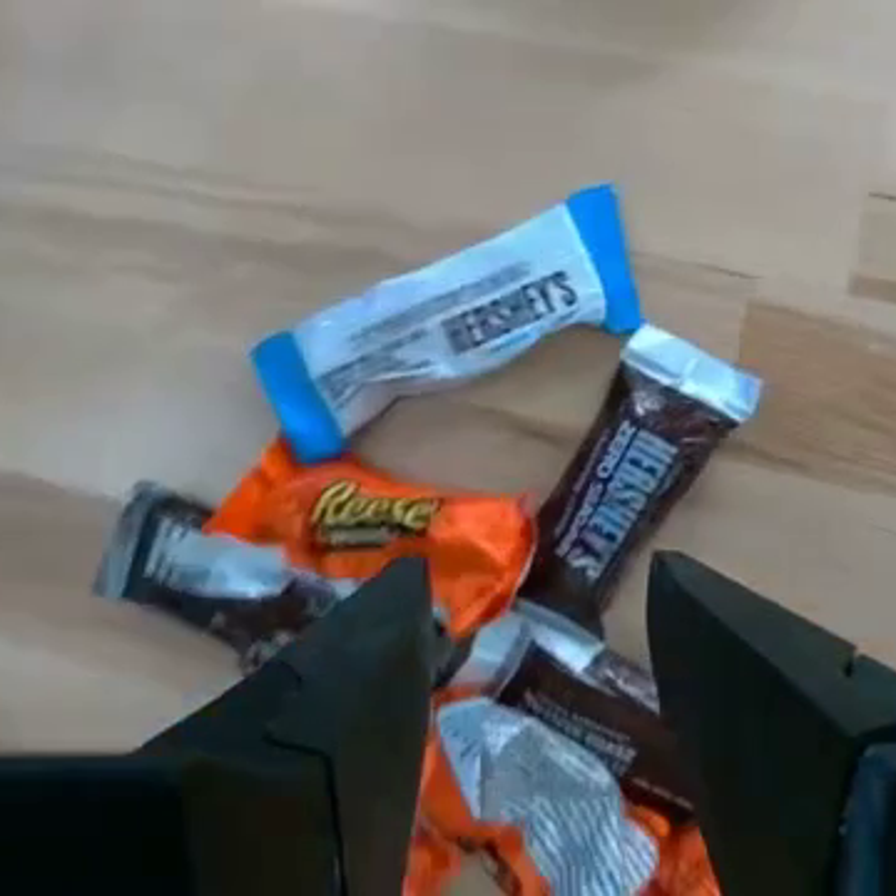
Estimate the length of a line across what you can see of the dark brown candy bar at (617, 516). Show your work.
Physical size ~ 7.1 cm
Opposite edges: (566, 616), (703, 351)
Apparent size = sqrt((703 - 566)**2 + (616 - 351)**2) = 298 px
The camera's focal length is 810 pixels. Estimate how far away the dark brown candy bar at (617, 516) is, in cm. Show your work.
Distance from the camera = focal length * physical size / apparent size = 810 * 7.1 / 298 = 19.3 cm
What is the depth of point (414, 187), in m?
0.20
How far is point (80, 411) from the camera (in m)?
0.21
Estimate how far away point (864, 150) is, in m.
0.20
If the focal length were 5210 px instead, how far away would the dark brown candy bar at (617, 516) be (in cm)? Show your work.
Distance from the camera = focal length * physical size / apparent size = 5210 * 7.1 / 298 = 124.1 cm
